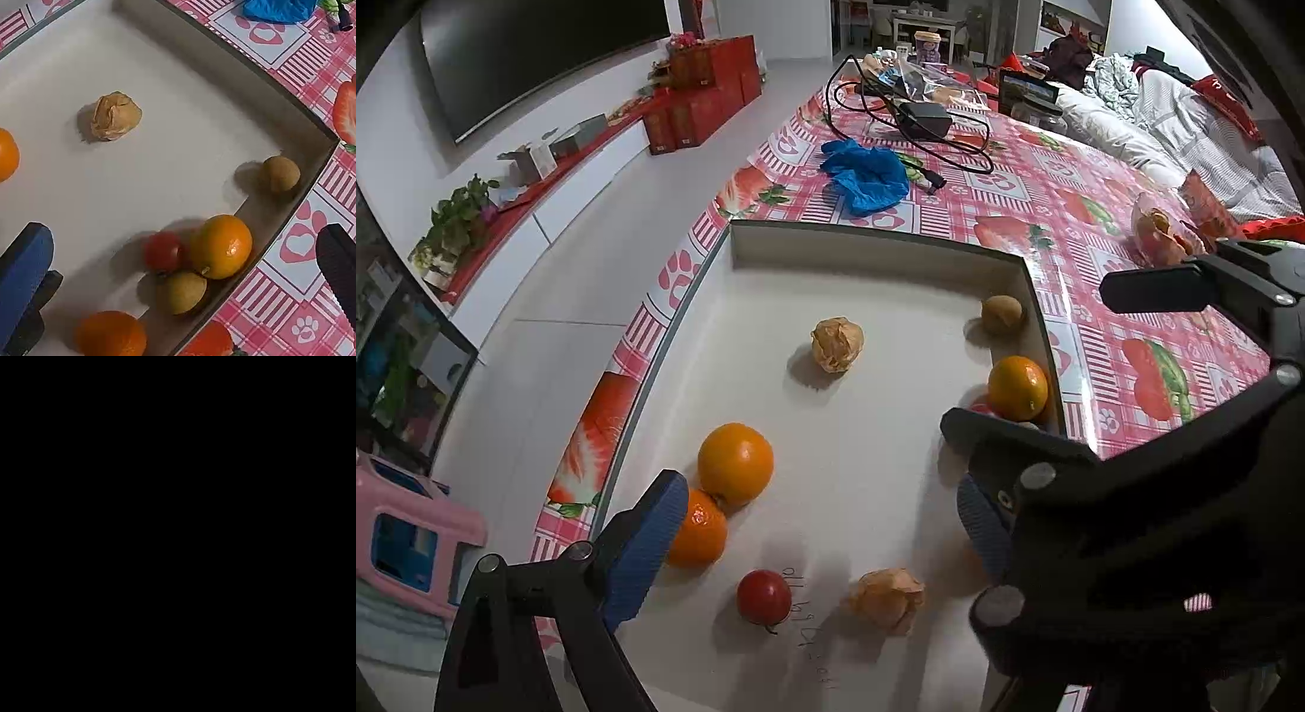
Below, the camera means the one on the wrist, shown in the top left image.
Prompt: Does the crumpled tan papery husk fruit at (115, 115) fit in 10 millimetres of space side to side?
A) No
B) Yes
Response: A

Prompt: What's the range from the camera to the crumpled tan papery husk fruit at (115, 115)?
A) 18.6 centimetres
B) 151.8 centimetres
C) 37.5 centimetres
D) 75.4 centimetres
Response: A

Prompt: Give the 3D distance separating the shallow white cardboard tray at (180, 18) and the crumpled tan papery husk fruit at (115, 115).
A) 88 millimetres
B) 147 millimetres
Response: A

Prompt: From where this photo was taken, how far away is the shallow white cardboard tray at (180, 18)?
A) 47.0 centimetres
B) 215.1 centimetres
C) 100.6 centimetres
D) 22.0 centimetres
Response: D

